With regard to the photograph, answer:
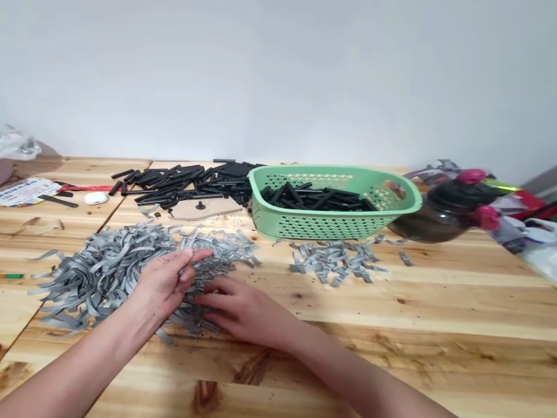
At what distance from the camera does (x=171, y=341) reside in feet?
0.880

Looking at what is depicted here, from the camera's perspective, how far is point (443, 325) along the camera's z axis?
1.307ft

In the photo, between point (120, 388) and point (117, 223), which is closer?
point (120, 388)

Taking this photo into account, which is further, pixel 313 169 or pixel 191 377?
pixel 313 169

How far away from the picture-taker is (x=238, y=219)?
0.519m

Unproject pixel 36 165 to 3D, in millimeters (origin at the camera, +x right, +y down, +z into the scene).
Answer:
(-747, -191, 579)

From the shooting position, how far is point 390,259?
500 mm

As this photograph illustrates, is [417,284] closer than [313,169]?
Yes

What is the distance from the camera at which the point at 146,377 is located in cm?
22.5

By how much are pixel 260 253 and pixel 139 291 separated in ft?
0.788

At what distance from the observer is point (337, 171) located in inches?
22.29

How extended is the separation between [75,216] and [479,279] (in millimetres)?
781

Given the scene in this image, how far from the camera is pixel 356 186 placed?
596mm

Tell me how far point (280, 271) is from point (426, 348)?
0.215m

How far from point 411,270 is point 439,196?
6.91 inches

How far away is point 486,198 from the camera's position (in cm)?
49.6

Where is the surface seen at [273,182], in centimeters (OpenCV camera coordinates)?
(-1.5, -7.6, 55.2)

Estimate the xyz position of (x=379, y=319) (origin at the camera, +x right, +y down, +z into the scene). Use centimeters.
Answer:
(13.7, 21.1, 38.0)

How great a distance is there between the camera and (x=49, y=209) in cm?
42.3

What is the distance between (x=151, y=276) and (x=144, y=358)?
138mm

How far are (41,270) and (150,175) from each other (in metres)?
0.411
